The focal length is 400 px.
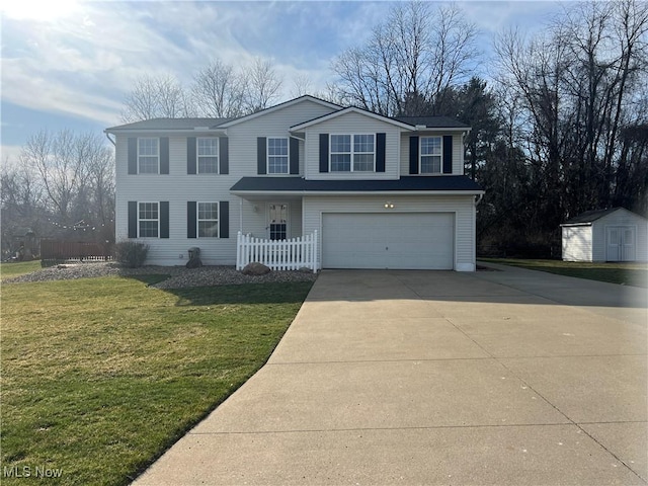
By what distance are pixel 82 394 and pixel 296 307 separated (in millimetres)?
4763

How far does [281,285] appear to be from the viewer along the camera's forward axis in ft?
37.2

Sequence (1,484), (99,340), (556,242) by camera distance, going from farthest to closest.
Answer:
1. (556,242)
2. (99,340)
3. (1,484)

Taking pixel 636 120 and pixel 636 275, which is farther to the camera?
pixel 636 120

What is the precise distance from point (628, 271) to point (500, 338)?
14376 mm

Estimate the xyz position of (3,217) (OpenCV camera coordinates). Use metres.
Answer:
(-29.67, -2.39, 36.88)

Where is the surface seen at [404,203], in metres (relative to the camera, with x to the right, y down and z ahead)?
(3.08, -1.53, 15.23)

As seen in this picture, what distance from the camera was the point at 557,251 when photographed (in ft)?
93.1

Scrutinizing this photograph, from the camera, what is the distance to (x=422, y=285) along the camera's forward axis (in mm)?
11266

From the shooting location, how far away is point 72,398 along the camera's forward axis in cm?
370

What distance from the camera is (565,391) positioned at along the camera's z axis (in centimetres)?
386

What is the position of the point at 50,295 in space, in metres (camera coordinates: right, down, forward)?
(-7.02, 1.34, 10.21)

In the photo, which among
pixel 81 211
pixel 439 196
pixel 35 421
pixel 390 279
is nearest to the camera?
pixel 35 421

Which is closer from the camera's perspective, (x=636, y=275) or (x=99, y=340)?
(x=99, y=340)

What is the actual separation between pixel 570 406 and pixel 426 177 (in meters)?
13.6

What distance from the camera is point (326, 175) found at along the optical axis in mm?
15891

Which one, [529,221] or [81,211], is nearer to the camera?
[529,221]

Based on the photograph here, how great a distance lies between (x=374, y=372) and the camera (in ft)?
14.6

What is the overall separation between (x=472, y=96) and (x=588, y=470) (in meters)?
35.9

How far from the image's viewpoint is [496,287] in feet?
35.9

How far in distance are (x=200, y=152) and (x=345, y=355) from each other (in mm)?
14658

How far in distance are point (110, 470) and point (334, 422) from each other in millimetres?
1632

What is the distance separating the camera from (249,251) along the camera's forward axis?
45.4 feet
